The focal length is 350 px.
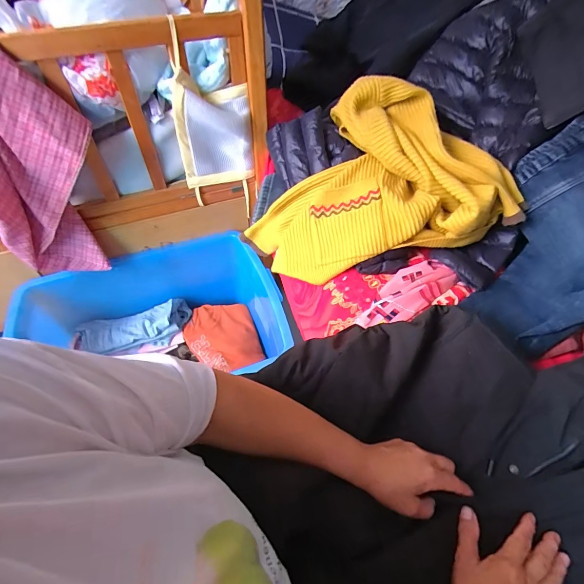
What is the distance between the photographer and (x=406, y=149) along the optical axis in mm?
637

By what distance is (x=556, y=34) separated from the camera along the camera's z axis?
0.610m

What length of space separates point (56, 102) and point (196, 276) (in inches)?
21.02

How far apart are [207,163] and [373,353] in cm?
58.0

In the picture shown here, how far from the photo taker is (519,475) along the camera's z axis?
0.436m

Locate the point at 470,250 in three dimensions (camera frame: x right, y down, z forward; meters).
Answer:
(0.367, -0.085, 0.711)

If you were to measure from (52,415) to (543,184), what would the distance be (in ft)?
2.571

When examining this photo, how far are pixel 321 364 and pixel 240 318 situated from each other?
630 mm

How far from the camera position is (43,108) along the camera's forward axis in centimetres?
56.5

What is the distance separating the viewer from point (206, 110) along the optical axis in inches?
27.56

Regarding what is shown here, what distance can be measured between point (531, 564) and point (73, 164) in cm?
87.4

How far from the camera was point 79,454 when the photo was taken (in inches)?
8.23

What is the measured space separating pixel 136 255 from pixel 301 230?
1.580 ft

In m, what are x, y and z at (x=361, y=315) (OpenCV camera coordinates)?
(0.124, 0.042, 0.621)

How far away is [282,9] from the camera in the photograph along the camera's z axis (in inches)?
42.47

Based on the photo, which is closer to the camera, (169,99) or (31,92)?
(31,92)

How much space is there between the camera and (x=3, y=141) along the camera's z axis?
1.841 ft

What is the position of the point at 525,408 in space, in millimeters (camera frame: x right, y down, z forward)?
(315, 157, 467)

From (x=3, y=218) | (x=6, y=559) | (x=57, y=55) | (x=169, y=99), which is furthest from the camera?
(x=169, y=99)

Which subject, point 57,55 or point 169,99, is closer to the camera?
point 57,55

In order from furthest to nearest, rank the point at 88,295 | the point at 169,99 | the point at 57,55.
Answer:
the point at 88,295 > the point at 169,99 > the point at 57,55

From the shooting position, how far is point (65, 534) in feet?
0.573
